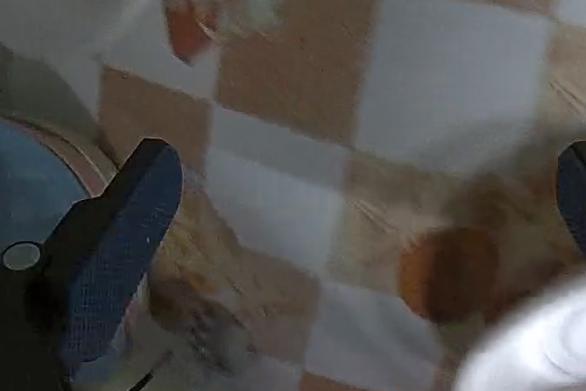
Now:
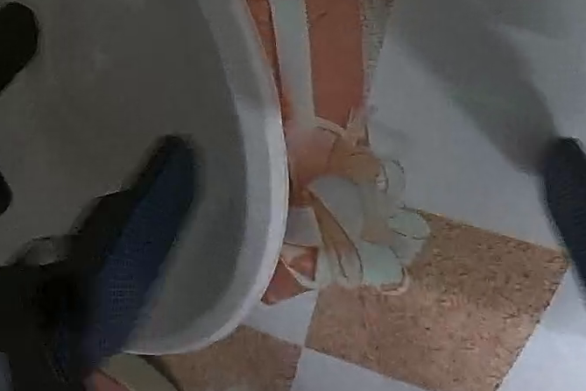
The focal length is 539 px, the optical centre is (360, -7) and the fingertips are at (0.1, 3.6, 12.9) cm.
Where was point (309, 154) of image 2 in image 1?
out of view
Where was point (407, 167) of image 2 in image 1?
out of view
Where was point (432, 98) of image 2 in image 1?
out of view
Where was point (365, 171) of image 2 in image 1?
out of view
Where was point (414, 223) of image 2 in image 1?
out of view
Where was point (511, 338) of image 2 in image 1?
[354, 64]
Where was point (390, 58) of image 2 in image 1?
out of view
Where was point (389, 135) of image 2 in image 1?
out of view
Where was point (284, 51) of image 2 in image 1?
out of view
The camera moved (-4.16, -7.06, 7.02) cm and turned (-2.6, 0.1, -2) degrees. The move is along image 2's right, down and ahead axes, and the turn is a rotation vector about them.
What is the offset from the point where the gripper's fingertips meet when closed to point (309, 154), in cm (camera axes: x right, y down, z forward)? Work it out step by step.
Same point in image 1: out of view, so can't triangulate
Depth: about 12.0 cm
Right of the camera = (x - centre x) * depth / focal length = (309 - 360) * 12.0 / 539 = -1.1 cm
Down from the camera = (y - centre y) * depth / focal length = (154 - (-7)) * 12.0 / 539 = 3.6 cm
From the fingertips = (right, down, depth) - fingertips = (-1.1, 3.6, 12.0) - (0.1, 3.6, 12.9) = (-1.2, 0.0, -0.9) cm
Between the fingers? yes
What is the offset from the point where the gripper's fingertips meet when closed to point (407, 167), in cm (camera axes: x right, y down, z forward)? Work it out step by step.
Same point in image 1: out of view, so can't triangulate
Depth: about 11.4 cm
Right of the camera = (x - centre x) * depth / focal length = (407 - 360) * 11.4 / 539 = 1.0 cm
Down from the camera = (y - centre y) * depth / focal length = (167 - (-7)) * 11.4 / 539 = 3.7 cm
From the fingertips = (right, down, depth) - fingertips = (1.0, 3.7, 11.4) - (0.1, 3.6, 12.9) = (0.9, 0.1, -1.5) cm
Between the fingers? yes
